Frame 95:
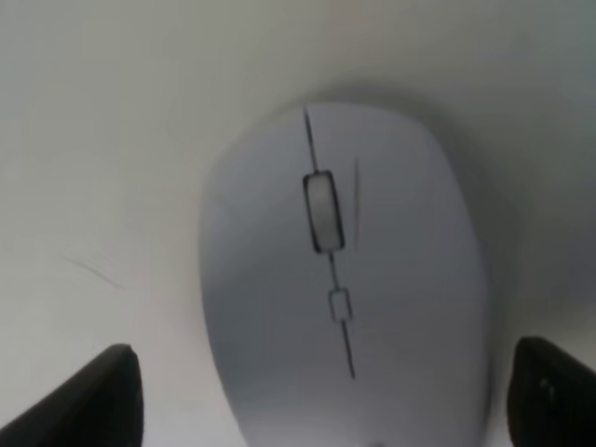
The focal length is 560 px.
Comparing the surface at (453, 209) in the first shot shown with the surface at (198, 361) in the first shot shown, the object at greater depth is the surface at (198, 361) in the first shot shown.
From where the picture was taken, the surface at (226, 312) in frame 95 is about 12.4 cm away.
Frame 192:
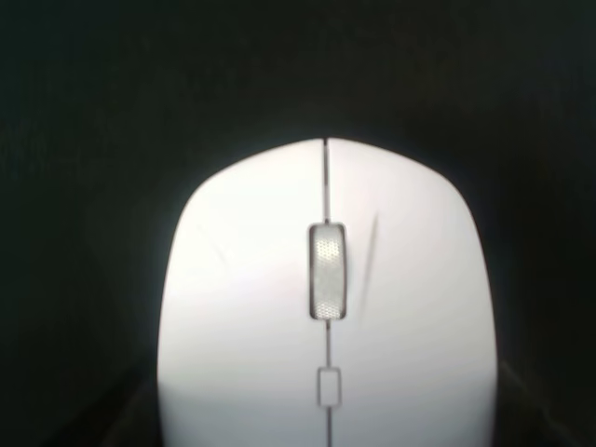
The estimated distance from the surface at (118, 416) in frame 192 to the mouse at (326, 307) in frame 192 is 3.7 cm.
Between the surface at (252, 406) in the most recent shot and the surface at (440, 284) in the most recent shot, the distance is 3.8 cm.
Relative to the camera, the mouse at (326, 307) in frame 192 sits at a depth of 9.4 cm.
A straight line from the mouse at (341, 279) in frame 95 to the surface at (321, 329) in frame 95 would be 1.1 cm long.
